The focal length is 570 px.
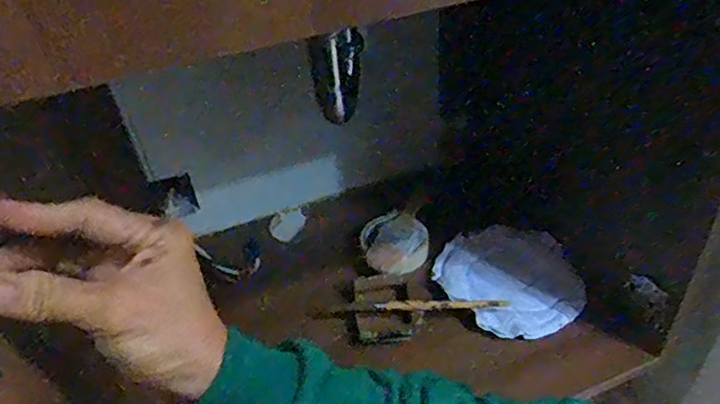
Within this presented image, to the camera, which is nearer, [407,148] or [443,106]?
[443,106]

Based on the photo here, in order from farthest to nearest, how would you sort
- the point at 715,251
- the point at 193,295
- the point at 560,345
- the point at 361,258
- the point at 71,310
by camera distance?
the point at 361,258 → the point at 560,345 → the point at 715,251 → the point at 193,295 → the point at 71,310

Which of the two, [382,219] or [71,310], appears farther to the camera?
[382,219]

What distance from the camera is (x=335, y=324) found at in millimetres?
655

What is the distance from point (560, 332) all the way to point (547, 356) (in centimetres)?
3.0

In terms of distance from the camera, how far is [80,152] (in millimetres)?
661

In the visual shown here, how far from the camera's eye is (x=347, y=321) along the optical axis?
655 millimetres

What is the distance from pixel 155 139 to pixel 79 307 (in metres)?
0.48

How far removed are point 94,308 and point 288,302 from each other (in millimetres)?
406

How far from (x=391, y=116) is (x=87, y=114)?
0.34 metres

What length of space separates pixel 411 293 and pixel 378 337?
65mm

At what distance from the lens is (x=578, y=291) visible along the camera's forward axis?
656mm

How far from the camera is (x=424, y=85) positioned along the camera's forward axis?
58.7 cm

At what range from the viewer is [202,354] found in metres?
0.30

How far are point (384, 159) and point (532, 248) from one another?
215mm

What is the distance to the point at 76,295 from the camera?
0.28 meters

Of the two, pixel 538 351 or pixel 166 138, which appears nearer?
pixel 538 351

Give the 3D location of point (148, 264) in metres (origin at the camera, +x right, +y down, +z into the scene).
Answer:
(-0.107, 0.032, 0.295)

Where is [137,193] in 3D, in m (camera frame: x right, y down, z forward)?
(-0.272, -0.010, 0.710)

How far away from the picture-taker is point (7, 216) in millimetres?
279

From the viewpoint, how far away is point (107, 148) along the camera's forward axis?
677 millimetres

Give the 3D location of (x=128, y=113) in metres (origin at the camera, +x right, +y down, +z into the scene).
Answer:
(-0.271, -0.103, 0.681)

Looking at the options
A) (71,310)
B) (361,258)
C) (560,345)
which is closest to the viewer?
(71,310)
